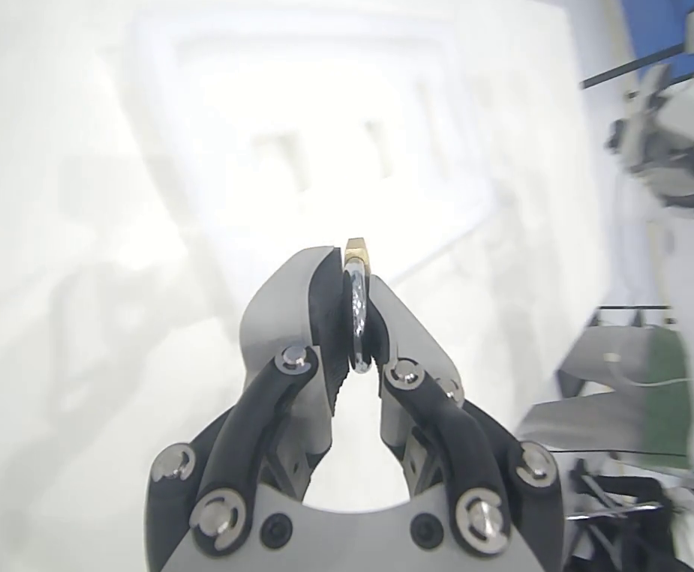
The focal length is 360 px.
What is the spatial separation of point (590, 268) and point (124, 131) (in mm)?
806

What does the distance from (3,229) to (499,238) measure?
0.49m

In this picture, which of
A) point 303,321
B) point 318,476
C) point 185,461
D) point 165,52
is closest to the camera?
point 185,461

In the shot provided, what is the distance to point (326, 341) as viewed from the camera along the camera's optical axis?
10.3 centimetres

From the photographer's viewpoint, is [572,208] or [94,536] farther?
[572,208]

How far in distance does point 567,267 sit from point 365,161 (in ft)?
1.63

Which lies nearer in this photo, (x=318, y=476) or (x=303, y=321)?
(x=303, y=321)

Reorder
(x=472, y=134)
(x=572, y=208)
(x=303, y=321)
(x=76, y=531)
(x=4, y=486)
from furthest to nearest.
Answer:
1. (x=572, y=208)
2. (x=472, y=134)
3. (x=76, y=531)
4. (x=4, y=486)
5. (x=303, y=321)

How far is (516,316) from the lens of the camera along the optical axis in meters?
0.51

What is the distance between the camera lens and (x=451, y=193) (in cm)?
40.2

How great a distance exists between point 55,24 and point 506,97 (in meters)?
0.53

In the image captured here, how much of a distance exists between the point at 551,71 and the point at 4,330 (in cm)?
81.1

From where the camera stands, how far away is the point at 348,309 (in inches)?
4.37

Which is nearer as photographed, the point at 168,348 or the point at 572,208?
the point at 168,348

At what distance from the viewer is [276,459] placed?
0.08 m

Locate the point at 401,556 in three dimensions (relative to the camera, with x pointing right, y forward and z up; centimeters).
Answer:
(0.8, 5.5, -4.2)

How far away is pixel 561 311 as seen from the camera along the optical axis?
61.5cm

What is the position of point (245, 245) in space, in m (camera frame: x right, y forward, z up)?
(-0.072, 0.255, 0.029)

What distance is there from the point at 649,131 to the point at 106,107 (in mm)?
323

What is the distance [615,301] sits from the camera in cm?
313.0

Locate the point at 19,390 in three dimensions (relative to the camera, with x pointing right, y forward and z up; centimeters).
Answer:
(-17.1, 17.9, -5.5)

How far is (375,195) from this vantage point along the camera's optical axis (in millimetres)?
331

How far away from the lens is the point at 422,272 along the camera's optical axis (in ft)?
1.25
